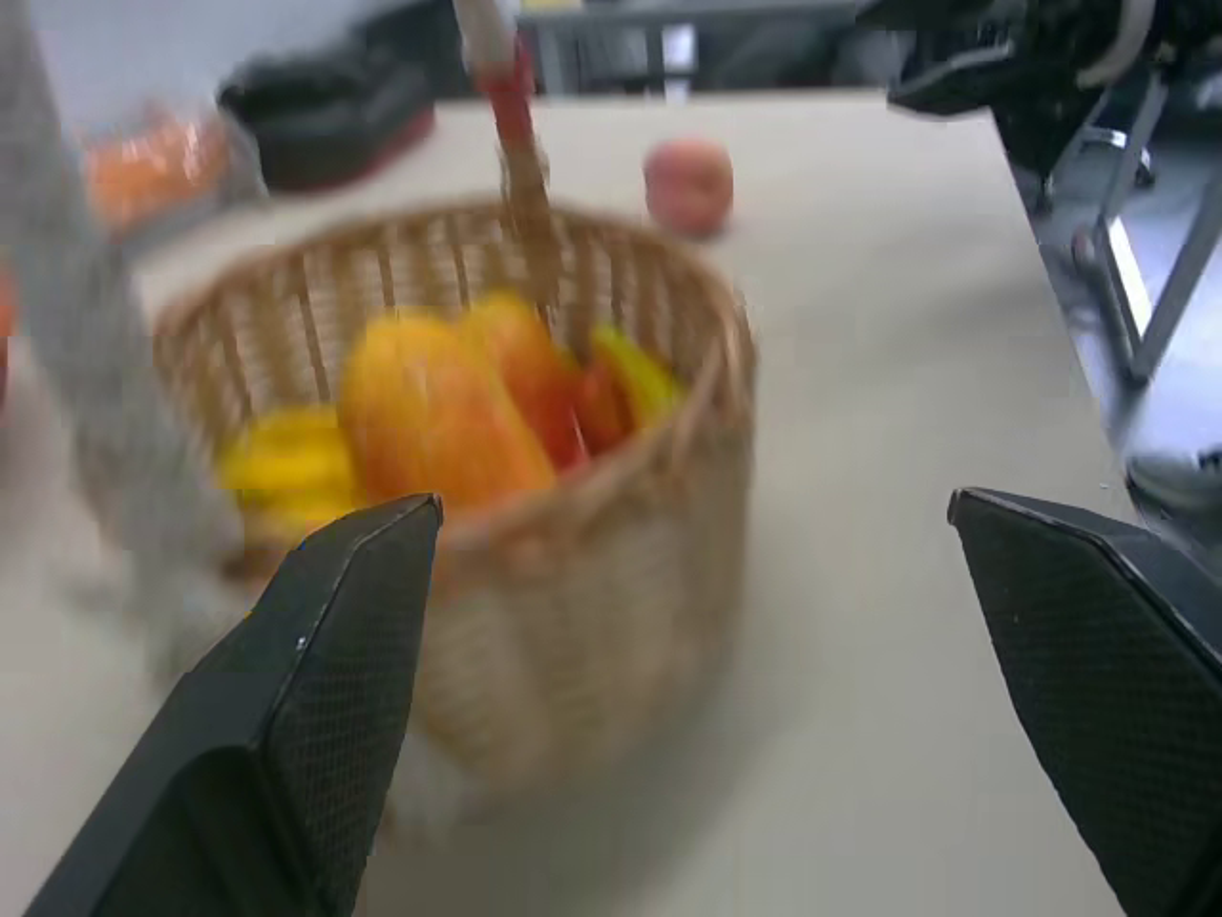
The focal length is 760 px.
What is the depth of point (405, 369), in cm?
20.4
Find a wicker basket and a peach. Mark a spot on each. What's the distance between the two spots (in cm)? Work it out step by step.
Wicker basket: pixel (583, 602), depth ≈ 17.2 cm
Peach: pixel (690, 172), depth ≈ 46.7 cm
Difference in the image plane ≈ 21.9 cm
Depth difference = 46.7 − 17.2 = 29.5 cm
Total distance = √(difference in the image plane² + depth difference²) = √(21.9² + 29.5²) = 36.7 cm
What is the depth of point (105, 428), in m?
0.13
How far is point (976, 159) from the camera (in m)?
0.54
